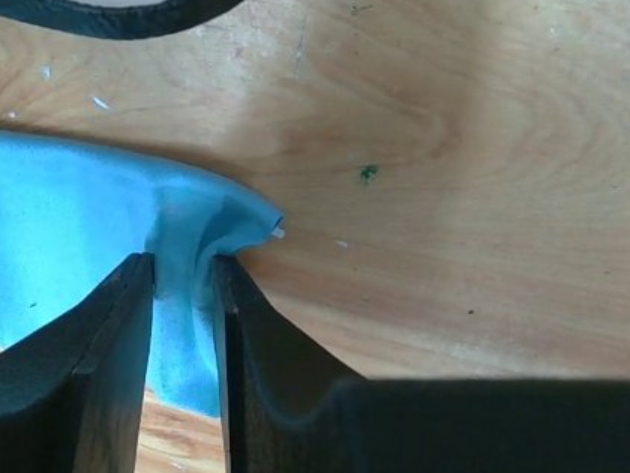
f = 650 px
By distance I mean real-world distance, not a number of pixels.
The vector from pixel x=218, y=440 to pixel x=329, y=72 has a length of 113 millimeters.
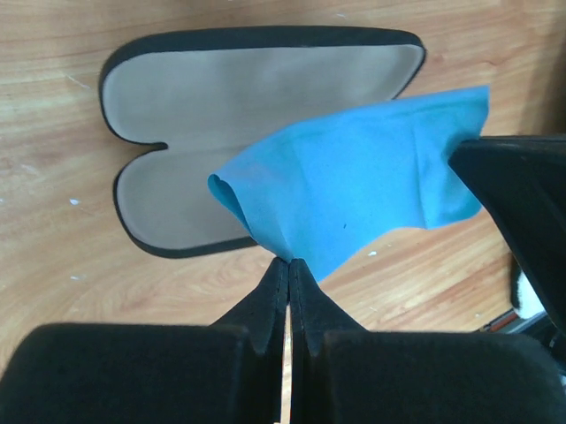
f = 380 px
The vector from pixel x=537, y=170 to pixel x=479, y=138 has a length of 32 millimeters.
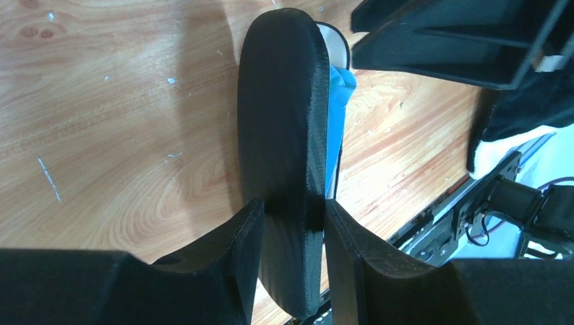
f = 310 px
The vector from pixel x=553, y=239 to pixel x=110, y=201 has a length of 501 millimeters.
